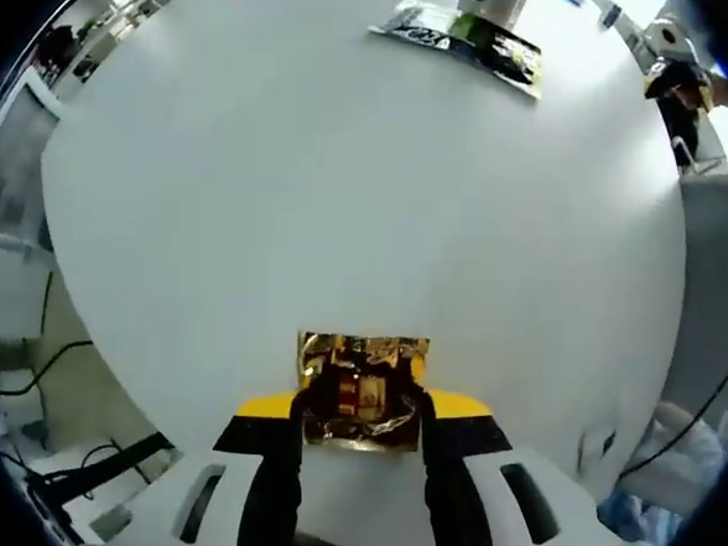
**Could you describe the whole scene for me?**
A gripper with black and yellow fingers reaches over a large white table, with a shiny gold packet between its fingertips. Another packet, with green, black and white on it, lies at the far side of the table. Around the table's edges there are cables and assorted clutter.

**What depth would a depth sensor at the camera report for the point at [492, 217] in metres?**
0.135 m

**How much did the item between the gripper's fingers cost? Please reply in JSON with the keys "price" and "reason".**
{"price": null, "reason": "The photo doesn't show what it cost, so I can't tell."}

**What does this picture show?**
It shows a wide-angle view of a gripper at a shiny gold packet on a white table, with another colourful packet lying farther away.

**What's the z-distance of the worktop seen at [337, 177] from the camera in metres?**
0.139 m

